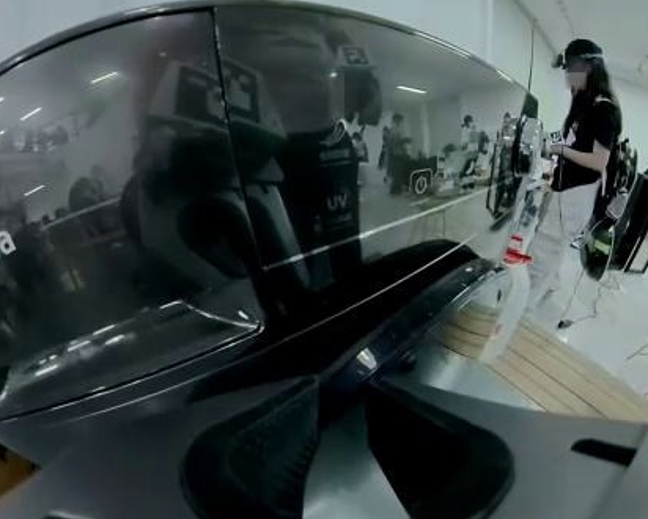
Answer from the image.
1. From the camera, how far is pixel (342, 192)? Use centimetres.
9.1 centimetres
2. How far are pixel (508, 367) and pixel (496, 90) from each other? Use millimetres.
1122 millimetres
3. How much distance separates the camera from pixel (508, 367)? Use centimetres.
79.6 centimetres
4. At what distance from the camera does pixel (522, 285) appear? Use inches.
26.2 inches
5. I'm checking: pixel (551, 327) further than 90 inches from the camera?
no
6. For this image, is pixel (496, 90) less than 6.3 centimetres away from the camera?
no
